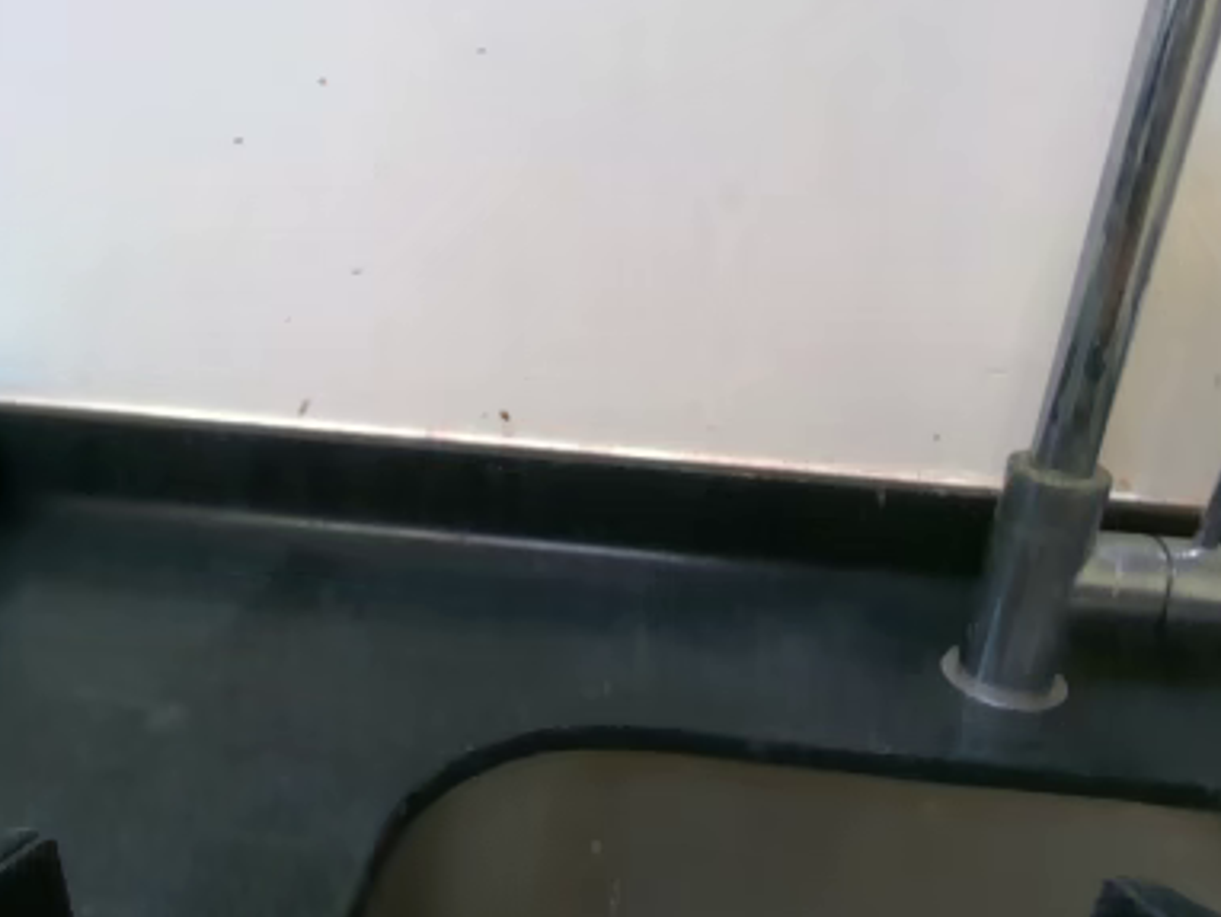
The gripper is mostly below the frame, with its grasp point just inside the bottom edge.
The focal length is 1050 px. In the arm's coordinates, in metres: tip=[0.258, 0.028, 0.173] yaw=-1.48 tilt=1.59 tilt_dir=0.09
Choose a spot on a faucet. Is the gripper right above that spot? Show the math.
Faucet: at (1065, 570)
Where the gripper would land: below the picture
Error right in the picture ≈ 0.174 m
Error up in the picture ≈ 0.266 m
Picture right, in the arm's axes = (cos(yaw), sin(yaw)) = (cos(-1.48), sin(-1.48)) = (0.091, -0.996)
Picture up, in the arm's axes = (-sin(yaw), cos(yaw)) = (0.996, 0.091)
Move = error right × picture right + error up × picture up = 0.174 × (0.091, -0.996) + 0.266 × (0.996, 0.091) = (0.281, -0.149) m
New position = tip + move = (0.258, 0.028) + (0.281, -0.149) = (0.539, -0.121) m
Distance to move = √(0.281² + (-0.149)²) = 0.318 m
Lined up (within 0.02 m)? 0.318 ≥ 0.02, so no
